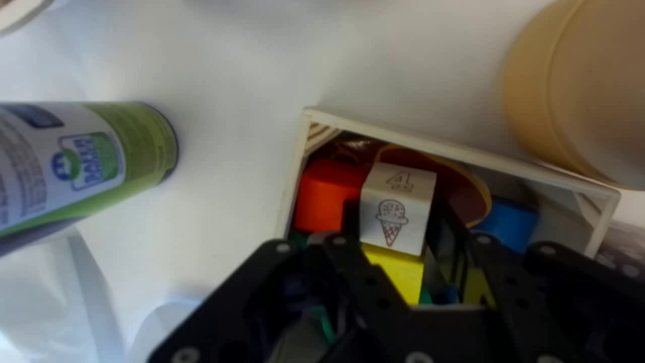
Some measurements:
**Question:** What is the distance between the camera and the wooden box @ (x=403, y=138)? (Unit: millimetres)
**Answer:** 151 mm

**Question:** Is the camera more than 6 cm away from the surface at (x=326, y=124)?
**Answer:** yep

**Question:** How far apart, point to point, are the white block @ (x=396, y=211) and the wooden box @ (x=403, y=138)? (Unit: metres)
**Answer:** 0.031 m

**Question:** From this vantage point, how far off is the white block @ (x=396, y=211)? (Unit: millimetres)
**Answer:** 158 mm

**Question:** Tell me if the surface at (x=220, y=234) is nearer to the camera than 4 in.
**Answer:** nope

